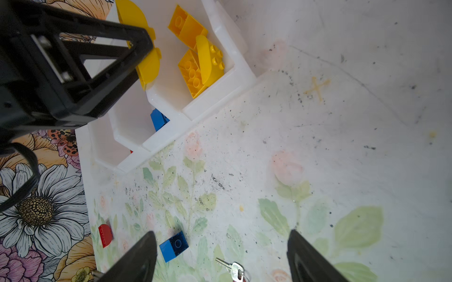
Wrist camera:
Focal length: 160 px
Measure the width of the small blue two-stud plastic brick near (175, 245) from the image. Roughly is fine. 3 cm
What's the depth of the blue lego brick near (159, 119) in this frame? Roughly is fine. 30 cm
